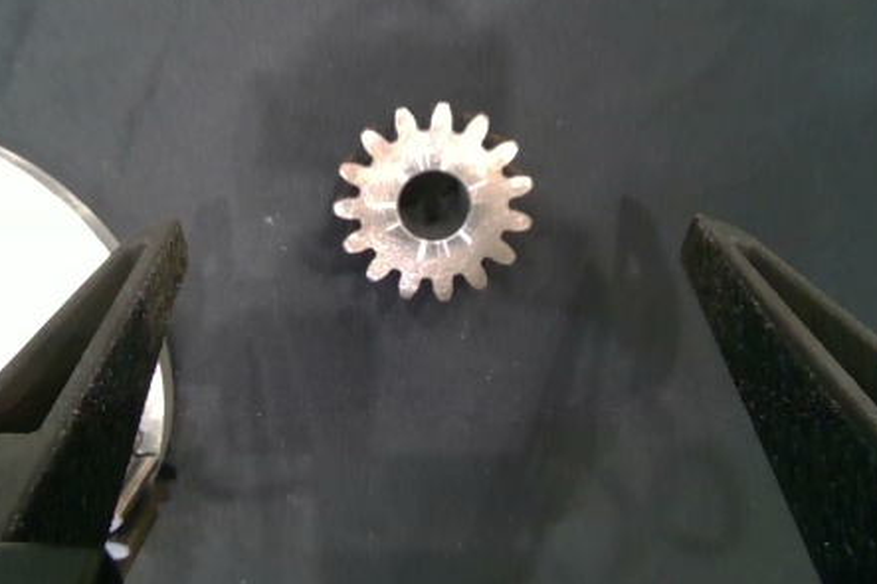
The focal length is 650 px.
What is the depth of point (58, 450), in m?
0.08
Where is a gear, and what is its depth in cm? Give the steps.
Pixel: (442, 242)
Endpoints: (433, 109), (433, 292)
Apparent span = 292 − 109 = 183 px
True span ≈ 3.9 cm
Depth = focal length × true span ÷ apparent span = 650 × 3.9 ÷ 183 = 13.9 cm
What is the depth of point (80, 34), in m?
0.15
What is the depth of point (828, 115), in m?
0.15
